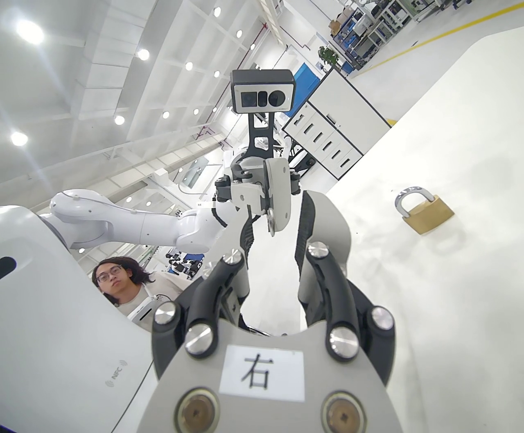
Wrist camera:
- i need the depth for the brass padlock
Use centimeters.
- 22.0 centimetres
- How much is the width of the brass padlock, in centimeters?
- 5.8 centimetres
